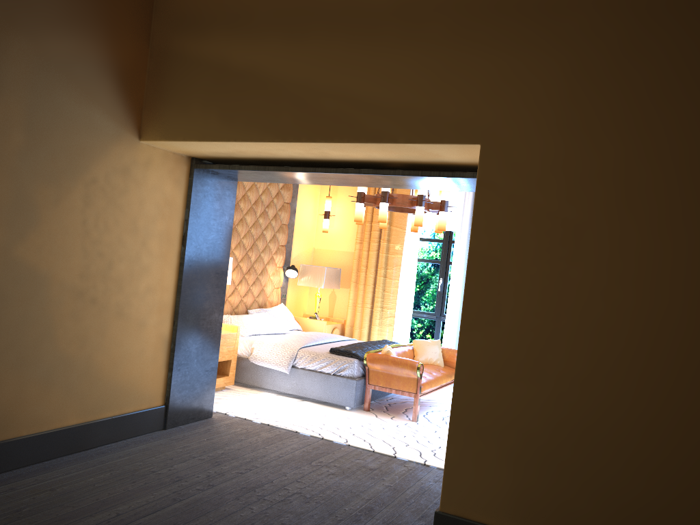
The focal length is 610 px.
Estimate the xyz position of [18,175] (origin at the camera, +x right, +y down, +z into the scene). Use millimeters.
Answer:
(-1948, -588, 3565)

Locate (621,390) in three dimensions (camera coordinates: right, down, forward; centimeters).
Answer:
(131, 56, 293)

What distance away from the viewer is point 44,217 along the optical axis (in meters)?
3.74

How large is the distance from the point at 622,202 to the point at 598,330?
0.64 m

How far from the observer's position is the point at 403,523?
3567 millimetres

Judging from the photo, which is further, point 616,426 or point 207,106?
point 207,106

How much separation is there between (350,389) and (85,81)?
3703 millimetres

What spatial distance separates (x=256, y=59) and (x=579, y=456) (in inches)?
120

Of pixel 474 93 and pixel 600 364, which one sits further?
pixel 474 93

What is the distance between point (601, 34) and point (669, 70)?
0.38 m

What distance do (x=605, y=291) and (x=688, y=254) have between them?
0.40 metres

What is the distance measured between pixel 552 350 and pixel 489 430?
54cm

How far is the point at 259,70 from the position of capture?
3931mm

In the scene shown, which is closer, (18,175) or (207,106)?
(18,175)

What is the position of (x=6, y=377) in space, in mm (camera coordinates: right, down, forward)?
(-2056, 613, 3628)

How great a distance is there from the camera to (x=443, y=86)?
3384mm

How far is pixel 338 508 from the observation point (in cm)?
367

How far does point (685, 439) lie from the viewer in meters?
2.81

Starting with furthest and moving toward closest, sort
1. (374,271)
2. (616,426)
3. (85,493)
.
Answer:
(374,271) > (85,493) > (616,426)

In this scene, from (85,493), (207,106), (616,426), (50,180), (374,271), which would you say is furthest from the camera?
(374,271)

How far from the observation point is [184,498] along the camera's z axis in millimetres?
3573

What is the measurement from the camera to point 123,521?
3197mm

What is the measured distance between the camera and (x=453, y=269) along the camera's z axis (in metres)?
8.15
